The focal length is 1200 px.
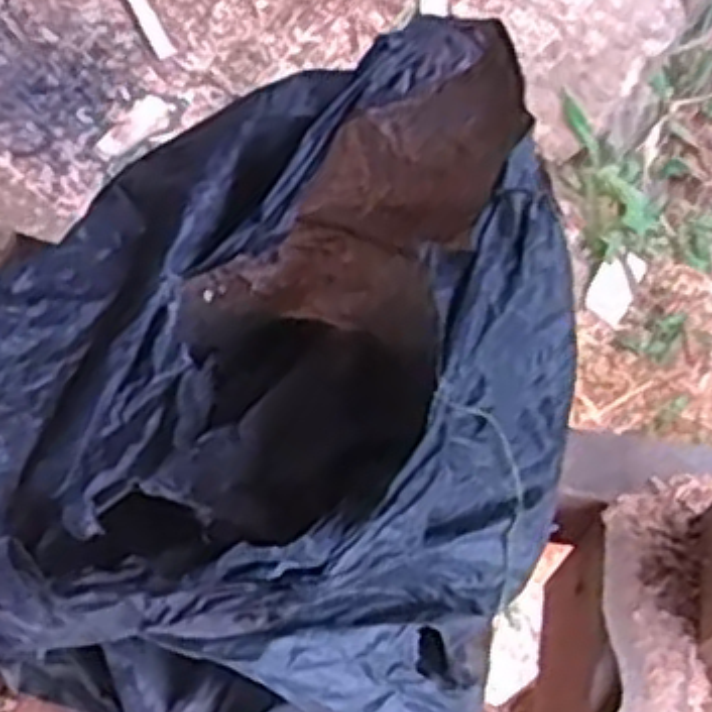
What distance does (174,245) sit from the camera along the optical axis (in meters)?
0.479

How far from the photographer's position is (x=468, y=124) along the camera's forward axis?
0.518 meters

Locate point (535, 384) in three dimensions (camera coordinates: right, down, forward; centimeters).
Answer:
(6.7, 1.1, 46.0)

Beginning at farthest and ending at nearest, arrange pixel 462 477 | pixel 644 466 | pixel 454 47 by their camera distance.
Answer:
pixel 644 466 > pixel 454 47 > pixel 462 477

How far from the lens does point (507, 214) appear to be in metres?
0.466

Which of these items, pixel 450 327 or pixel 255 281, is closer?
pixel 450 327

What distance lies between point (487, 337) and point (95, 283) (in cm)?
15.9

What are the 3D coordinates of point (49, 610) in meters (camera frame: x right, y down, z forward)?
(-0.103, 0.085, 0.391)

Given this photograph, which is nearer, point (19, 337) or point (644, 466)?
point (19, 337)

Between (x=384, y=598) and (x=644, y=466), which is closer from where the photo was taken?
(x=384, y=598)

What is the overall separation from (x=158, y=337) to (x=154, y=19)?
118.1 cm

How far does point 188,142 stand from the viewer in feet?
1.661

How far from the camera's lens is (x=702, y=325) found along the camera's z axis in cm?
168.2

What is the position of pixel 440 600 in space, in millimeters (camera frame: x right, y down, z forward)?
(32, 94, 460)

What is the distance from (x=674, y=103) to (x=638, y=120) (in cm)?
14.7

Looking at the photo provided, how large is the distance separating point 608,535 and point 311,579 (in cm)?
22.2

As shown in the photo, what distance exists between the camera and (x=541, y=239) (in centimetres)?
46.8

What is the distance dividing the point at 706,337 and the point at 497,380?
1.301m

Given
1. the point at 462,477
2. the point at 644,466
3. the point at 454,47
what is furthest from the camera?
the point at 644,466

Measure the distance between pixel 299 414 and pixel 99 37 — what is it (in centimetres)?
110.9

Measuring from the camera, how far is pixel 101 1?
1.534 m

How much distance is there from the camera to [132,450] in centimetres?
44.6

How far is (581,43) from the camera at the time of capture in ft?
5.169
